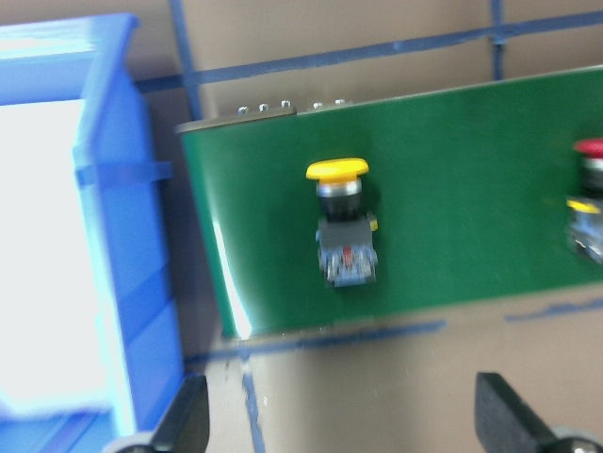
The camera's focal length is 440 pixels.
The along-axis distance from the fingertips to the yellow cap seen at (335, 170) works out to 5 in.
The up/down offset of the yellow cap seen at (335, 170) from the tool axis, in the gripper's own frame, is 3 in up.
